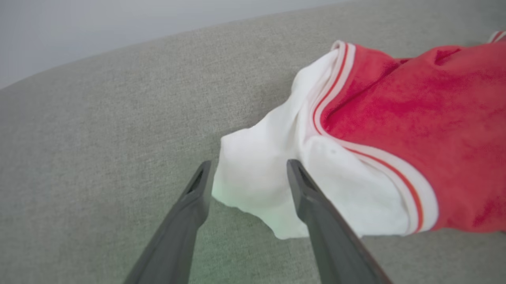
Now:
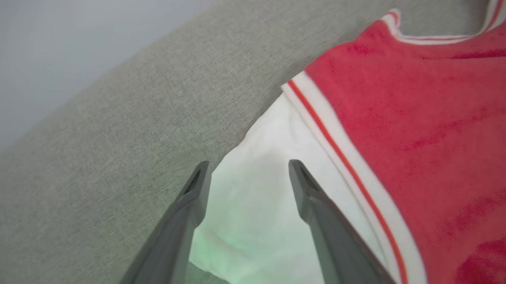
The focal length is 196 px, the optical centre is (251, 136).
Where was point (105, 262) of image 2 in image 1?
[202, 148]
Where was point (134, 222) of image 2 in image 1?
[235, 126]
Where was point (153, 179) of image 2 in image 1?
[257, 103]
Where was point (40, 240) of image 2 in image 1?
[150, 123]
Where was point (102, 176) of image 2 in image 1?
[219, 93]
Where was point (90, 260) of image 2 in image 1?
[189, 144]
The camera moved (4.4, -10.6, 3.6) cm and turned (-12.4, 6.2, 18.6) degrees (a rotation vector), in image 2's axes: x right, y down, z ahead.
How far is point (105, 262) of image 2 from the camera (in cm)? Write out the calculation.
Match in image 1: (202, 148)
Lens distortion: too large to triangulate
Depth by eye ≈ 14.2 cm
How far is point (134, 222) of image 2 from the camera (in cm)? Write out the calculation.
Match in image 1: (235, 126)
Lens distortion: small
Without the rotation = (235, 126) rotated by (12.4, -6.2, -18.6) degrees = (203, 92)
Parallax in y = 92 - 222 = -130 px
Pixels from centre = 92 - 136 = -44 px
Depth = (focal length × move down - pixels from centre × move ahead) / parallax = (196 × (-10.6) - (-44) × 3.6) / (-130) = (-2077.6 - (-158.4)) / (-130) = -1919.2 / (-130) = 14.8 cm
